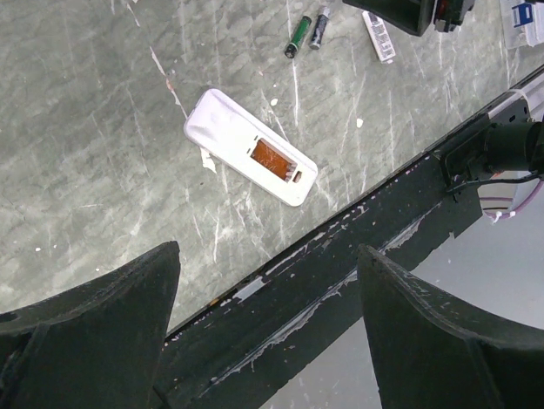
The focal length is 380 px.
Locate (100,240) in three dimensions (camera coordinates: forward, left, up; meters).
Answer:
(0.302, 0.136, -0.028)

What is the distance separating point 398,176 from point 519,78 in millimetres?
281

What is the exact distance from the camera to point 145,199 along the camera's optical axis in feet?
1.03

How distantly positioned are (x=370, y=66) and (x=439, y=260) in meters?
0.26

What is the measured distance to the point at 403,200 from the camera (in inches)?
17.69

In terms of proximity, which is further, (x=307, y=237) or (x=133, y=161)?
(x=307, y=237)

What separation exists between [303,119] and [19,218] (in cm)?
25.6

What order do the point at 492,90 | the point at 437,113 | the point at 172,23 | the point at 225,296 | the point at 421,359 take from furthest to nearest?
the point at 492,90
the point at 437,113
the point at 225,296
the point at 172,23
the point at 421,359

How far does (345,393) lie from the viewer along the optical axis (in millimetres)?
429

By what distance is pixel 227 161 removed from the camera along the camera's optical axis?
330 millimetres

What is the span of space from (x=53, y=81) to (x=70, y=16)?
0.05m

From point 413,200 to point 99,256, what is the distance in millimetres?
350

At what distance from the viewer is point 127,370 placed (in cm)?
10.0

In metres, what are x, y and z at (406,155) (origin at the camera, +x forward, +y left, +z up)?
(0.447, -0.162, 0.059)

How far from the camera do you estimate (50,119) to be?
0.28 meters

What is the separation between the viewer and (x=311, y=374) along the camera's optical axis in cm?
40.3

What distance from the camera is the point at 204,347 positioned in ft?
1.14

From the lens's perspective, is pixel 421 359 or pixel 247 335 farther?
pixel 247 335

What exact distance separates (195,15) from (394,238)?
12.51 inches

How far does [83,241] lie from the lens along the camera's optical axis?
29.7 cm

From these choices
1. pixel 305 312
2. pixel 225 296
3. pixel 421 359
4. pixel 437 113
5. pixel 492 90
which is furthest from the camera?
pixel 492 90

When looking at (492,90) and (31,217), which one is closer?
(31,217)

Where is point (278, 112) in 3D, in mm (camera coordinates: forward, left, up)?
(365, -6, 89)
